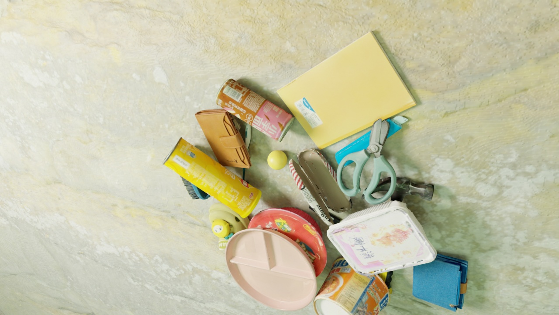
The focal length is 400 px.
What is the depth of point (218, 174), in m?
0.825
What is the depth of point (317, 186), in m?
0.758
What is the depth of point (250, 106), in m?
0.733
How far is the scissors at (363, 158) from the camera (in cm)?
73.3
